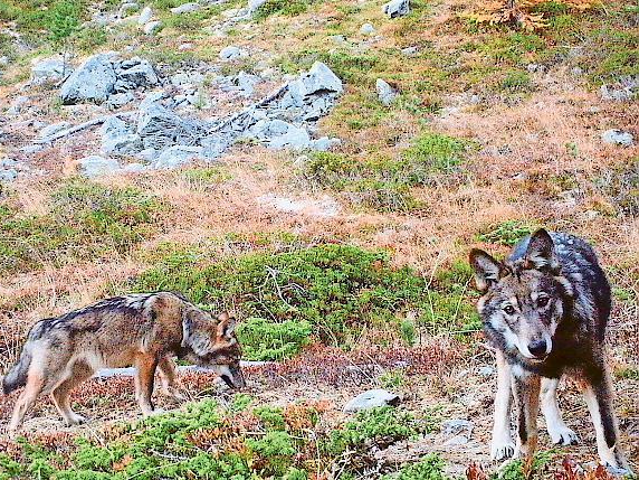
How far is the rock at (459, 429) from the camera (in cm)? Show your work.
Edge pixels: (442, 424), (472, 429)
True span ≈ 22.1 cm
Span in the image = sqrt((472 - 442)^2 + (429 - 424)^2) = 30 px
Focal length ≈ 740 px
Depth = focal length * true span / span in the image = 740 * 22.1 / 30 = 545.1 cm
